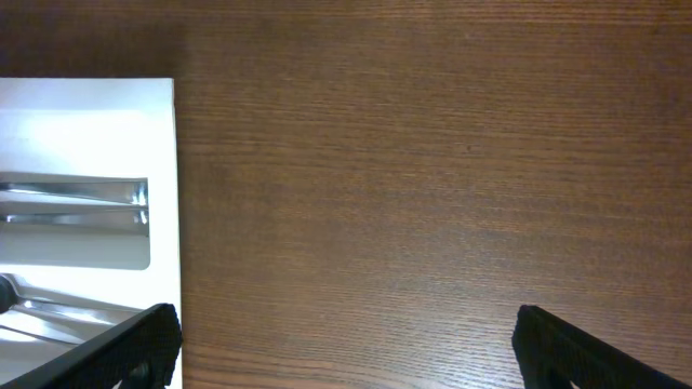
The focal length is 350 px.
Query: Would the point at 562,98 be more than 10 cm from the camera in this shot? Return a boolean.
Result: true
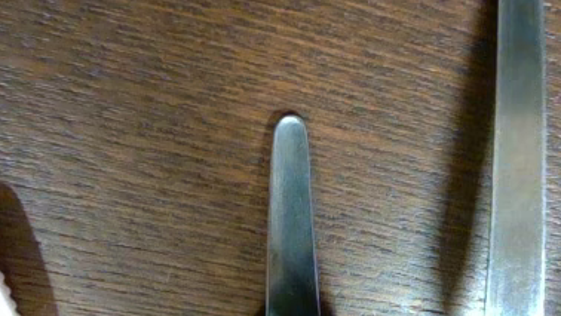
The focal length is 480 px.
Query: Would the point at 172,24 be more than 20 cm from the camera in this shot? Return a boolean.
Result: false
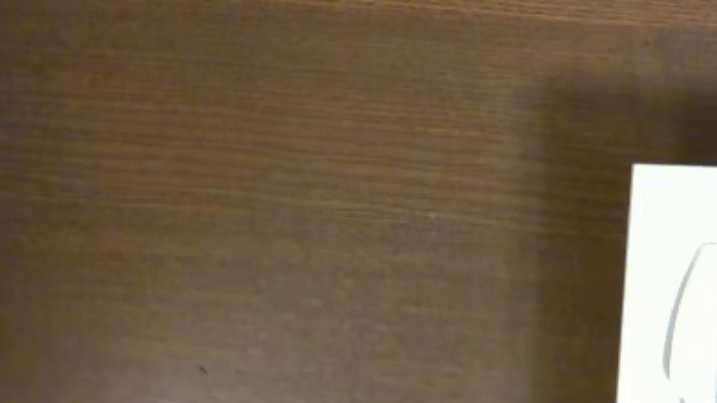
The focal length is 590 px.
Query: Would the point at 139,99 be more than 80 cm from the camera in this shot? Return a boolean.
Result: false
